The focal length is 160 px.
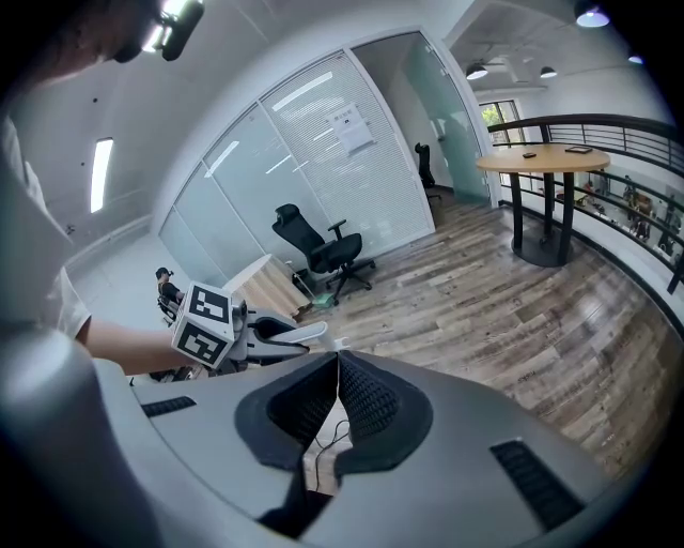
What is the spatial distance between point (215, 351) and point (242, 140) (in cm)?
232.3

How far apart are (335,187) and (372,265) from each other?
986mm

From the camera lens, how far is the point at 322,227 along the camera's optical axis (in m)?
1.939

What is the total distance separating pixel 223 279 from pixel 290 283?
180.1 cm

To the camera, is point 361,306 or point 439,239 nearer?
point 361,306

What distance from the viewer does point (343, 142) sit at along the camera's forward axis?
1.436 m

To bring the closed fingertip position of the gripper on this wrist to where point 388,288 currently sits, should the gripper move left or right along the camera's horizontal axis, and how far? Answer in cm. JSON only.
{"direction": "right", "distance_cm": 46.2}

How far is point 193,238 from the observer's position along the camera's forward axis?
218.1 cm

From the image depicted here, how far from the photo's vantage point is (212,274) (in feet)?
8.317

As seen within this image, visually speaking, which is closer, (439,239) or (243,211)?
(439,239)

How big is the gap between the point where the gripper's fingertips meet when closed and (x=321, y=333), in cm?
15.1

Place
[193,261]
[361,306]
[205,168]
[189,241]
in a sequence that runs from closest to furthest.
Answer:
[361,306]
[205,168]
[189,241]
[193,261]

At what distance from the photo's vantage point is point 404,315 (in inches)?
45.02

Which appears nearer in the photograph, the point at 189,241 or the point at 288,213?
the point at 288,213

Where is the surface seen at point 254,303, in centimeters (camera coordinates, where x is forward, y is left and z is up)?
(136.4, 77.5, -29.9)

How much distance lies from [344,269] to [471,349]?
52.71 inches

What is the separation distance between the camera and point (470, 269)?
1.104 m

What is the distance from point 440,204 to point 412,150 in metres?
1.219

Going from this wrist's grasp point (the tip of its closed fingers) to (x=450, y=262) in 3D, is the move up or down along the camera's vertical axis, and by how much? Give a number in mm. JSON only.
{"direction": "up", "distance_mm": 124}

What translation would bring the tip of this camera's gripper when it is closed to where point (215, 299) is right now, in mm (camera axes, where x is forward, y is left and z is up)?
(79, 161, 14)

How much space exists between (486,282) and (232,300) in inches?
55.96

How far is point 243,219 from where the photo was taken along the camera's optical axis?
1.967m

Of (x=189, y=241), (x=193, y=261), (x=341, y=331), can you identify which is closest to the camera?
(x=341, y=331)

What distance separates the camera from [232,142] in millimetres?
1450

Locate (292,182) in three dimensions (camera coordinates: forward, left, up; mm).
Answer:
(1690, 547, 1015)

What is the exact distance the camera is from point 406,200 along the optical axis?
1.681 metres

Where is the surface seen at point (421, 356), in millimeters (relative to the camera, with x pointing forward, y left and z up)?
(832, -484, -511)
